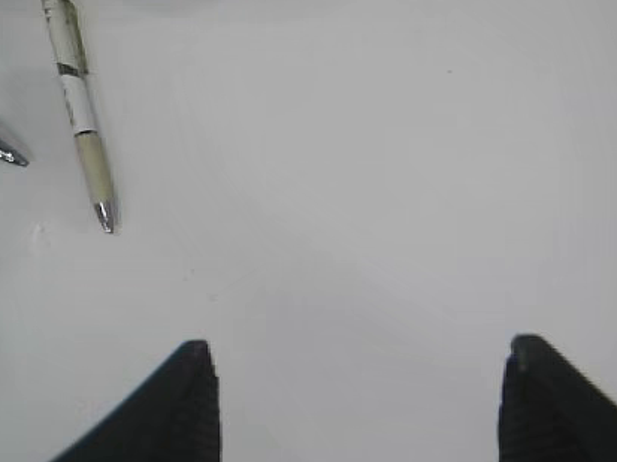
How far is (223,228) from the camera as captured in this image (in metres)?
0.408

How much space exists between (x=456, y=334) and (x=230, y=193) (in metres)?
0.147

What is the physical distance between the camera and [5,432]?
0.390m

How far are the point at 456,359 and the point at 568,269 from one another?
8.3 cm

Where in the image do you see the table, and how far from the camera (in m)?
(481,99), 0.422 m

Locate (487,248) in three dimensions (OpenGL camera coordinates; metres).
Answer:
(0.102, -0.010, -0.410)

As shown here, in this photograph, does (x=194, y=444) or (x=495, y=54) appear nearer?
(x=194, y=444)

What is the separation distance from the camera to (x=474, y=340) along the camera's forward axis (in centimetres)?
40.3

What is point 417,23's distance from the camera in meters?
0.427

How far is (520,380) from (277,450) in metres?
0.305

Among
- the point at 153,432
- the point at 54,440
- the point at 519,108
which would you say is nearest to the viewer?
the point at 153,432

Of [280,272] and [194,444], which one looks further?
[280,272]

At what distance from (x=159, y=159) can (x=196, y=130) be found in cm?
2.6

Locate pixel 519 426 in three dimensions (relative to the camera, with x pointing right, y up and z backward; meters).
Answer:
(0.031, -0.029, -0.108)

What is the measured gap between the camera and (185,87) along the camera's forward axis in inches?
16.45

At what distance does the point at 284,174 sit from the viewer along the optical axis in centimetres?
41.3

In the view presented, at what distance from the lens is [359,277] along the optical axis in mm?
406

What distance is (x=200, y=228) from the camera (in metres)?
0.407
